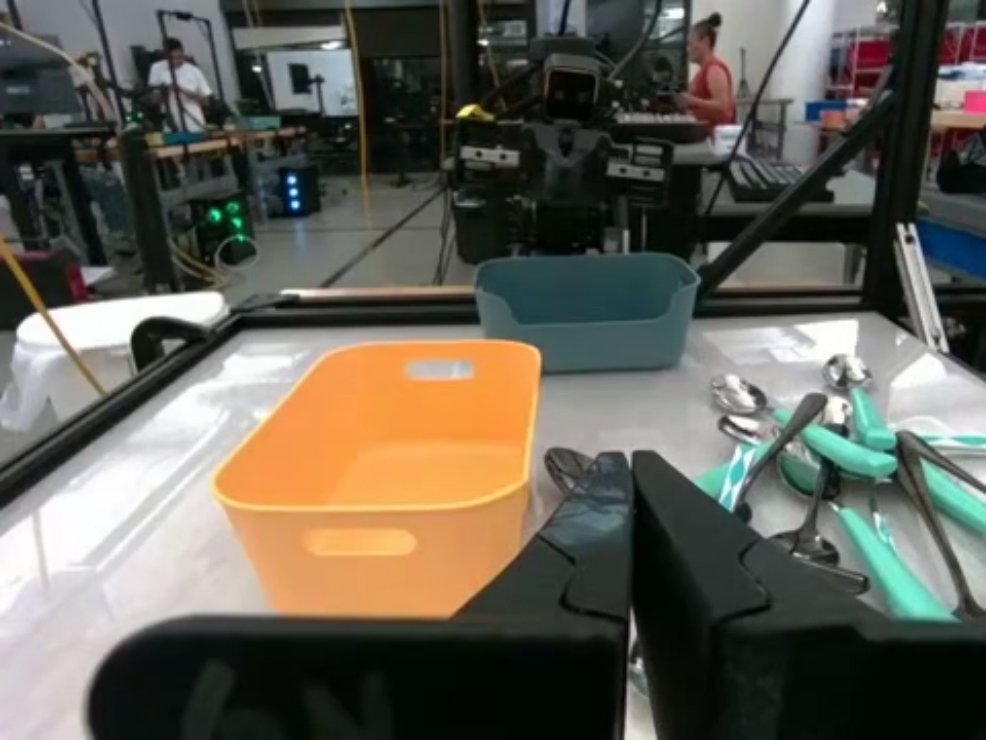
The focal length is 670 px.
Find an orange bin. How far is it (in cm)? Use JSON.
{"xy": [370, 486], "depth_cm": 41.6}
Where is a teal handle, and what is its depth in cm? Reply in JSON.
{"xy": [876, 434], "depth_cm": 40.7}
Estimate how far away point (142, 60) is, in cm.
362.7
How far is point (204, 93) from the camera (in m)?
3.647
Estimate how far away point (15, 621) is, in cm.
32.0
